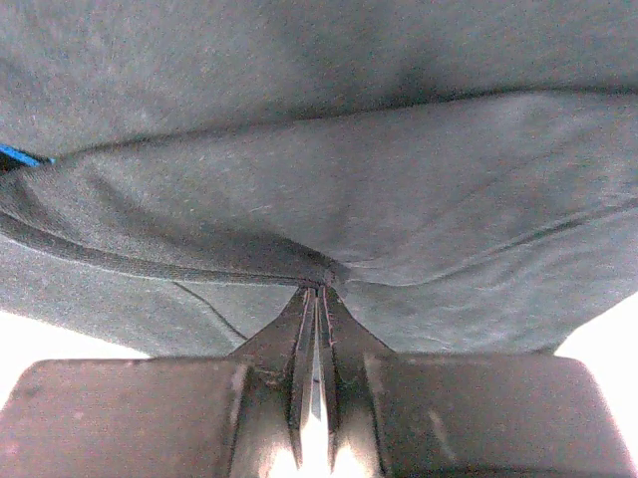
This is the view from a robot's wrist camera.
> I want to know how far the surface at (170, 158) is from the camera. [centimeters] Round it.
12cm.
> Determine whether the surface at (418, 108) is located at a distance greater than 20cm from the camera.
No.
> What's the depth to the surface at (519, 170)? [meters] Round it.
0.12m.
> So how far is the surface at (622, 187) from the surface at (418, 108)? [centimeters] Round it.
7cm.
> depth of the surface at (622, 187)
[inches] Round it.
5in.
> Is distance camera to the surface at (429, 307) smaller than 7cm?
No.
